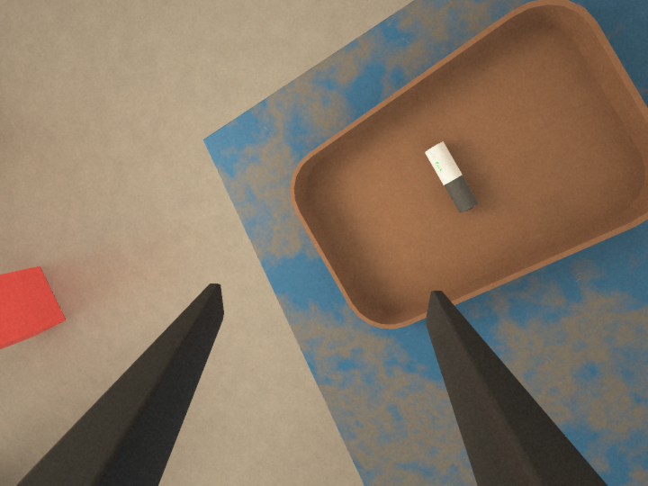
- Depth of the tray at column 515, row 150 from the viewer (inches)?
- 12.5in
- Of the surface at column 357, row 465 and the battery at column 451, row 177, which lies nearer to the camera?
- the battery at column 451, row 177
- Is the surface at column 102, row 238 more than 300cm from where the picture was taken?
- no
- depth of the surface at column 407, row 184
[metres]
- 0.351m
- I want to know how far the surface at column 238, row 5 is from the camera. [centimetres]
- 107.9cm
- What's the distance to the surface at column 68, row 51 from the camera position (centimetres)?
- 130.6cm
